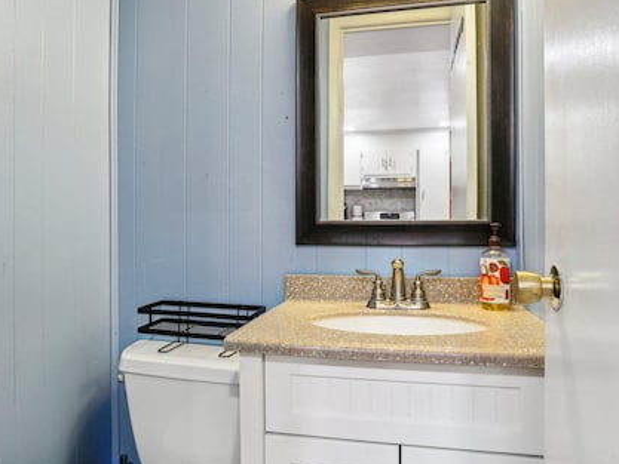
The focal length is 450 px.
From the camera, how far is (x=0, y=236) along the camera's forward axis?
1.10 m

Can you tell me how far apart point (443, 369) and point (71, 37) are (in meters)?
1.35

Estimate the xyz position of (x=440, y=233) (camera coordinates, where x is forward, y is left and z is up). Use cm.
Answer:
(132, -38, 0)

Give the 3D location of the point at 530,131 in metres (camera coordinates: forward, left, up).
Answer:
(1.18, -0.57, 0.26)

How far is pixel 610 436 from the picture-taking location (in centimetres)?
44

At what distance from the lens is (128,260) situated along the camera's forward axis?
1.52 metres

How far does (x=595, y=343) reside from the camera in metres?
0.47

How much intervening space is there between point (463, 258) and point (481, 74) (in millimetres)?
522

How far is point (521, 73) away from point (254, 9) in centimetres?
82

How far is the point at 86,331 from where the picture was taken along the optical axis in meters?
1.41

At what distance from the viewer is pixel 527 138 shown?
1205 millimetres

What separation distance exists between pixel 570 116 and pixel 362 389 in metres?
0.60

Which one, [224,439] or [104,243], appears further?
[104,243]

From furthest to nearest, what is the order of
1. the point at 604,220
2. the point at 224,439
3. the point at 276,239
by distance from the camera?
the point at 276,239
the point at 224,439
the point at 604,220

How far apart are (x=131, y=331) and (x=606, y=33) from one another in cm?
150

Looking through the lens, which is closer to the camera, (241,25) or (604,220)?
(604,220)

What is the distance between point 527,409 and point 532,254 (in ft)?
1.51

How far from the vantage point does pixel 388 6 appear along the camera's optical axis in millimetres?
1321

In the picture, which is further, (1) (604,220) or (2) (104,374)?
(2) (104,374)

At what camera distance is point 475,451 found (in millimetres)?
848

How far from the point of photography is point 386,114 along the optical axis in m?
1.32

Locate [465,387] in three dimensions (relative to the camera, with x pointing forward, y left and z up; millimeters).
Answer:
(856, -290, -291)

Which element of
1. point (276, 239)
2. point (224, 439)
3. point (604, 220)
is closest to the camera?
point (604, 220)
